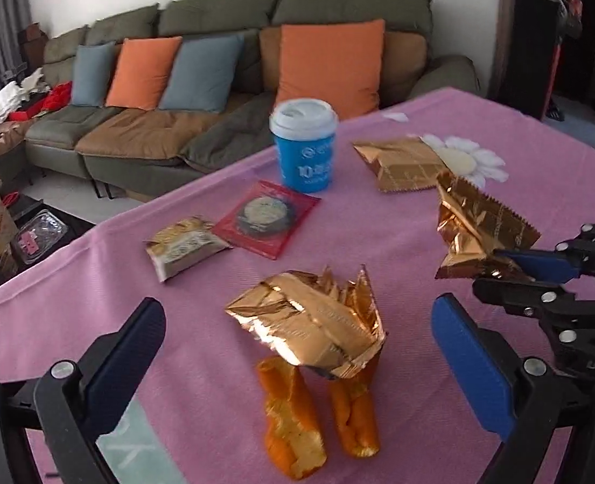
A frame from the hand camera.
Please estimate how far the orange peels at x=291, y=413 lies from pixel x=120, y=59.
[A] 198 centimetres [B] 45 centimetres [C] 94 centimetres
[A] 198 centimetres

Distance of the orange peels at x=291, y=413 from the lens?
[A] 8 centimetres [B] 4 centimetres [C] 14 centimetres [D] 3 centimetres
[C] 14 centimetres

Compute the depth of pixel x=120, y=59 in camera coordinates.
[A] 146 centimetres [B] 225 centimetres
[A] 146 centimetres

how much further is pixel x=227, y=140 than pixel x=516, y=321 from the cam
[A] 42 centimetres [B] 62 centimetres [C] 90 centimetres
[C] 90 centimetres

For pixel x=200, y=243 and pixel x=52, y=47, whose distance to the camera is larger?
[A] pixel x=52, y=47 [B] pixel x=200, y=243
[A] pixel x=52, y=47

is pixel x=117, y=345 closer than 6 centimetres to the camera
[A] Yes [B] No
[B] No

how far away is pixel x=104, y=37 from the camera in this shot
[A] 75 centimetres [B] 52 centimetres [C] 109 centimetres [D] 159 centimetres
[D] 159 centimetres

